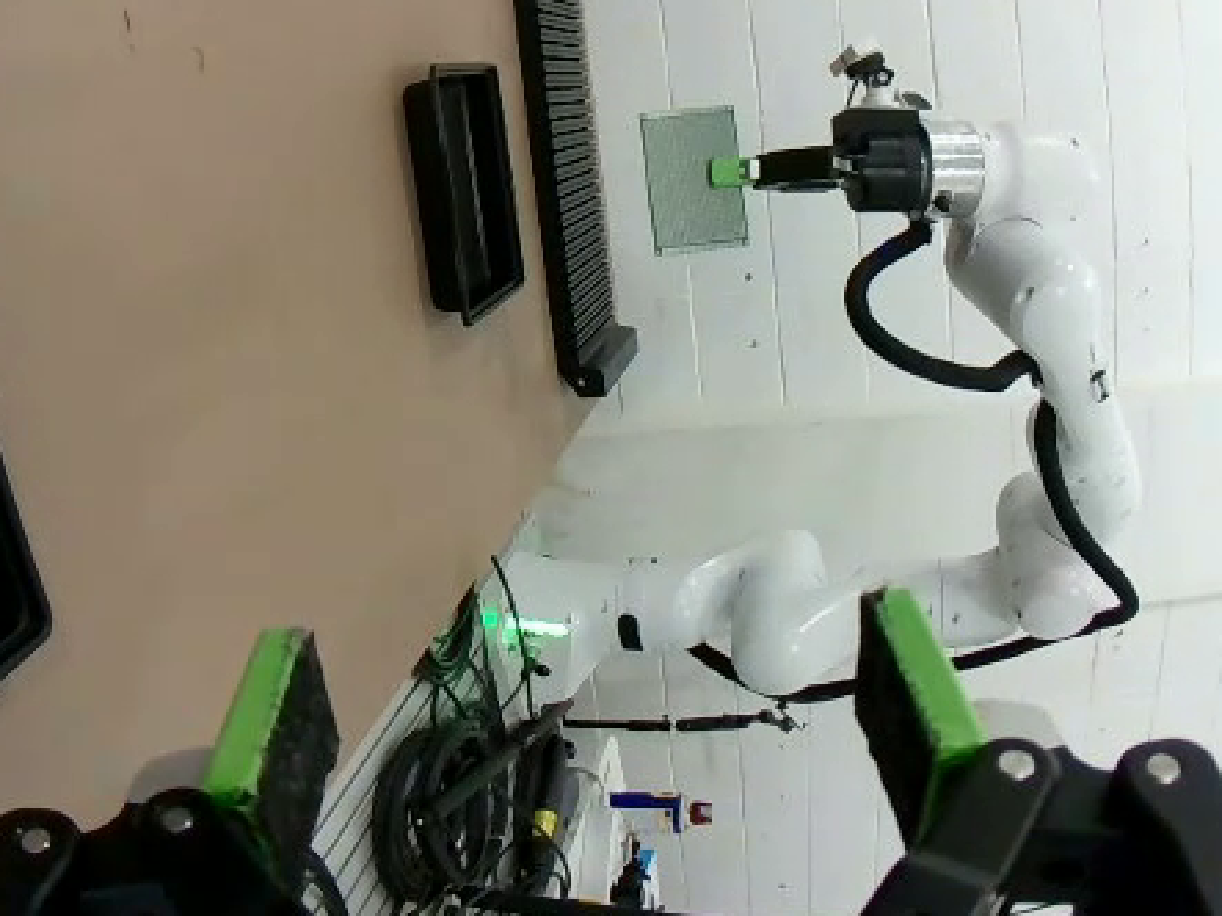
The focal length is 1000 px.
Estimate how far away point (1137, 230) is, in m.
1.896
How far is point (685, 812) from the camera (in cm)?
134.8
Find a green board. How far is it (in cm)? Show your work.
Pixel: (690, 180)
Endpoints: (686, 112), (702, 249)
Size in the image = sqrt((702 - 686)^2 + (249 - 112)^2) = 138 px
Physical size ≈ 11.3 cm
Depth = focal length * physical size / size in the image = 1000 * 11.3 / 138 = 81.9 cm
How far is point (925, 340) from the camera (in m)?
2.114
